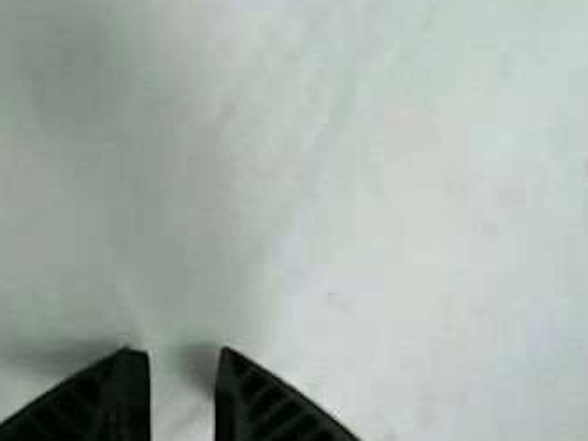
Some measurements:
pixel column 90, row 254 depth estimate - 15 centimetres
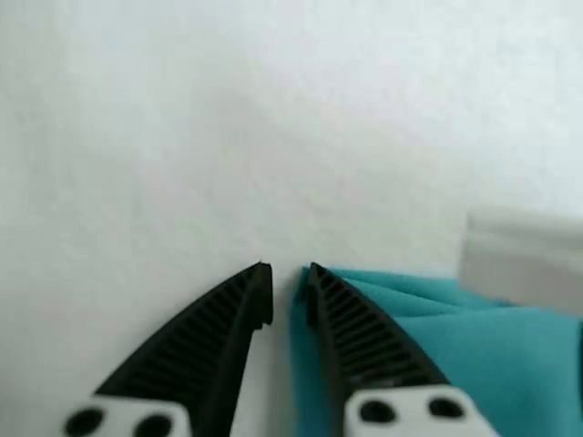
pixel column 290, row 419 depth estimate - 13 centimetres
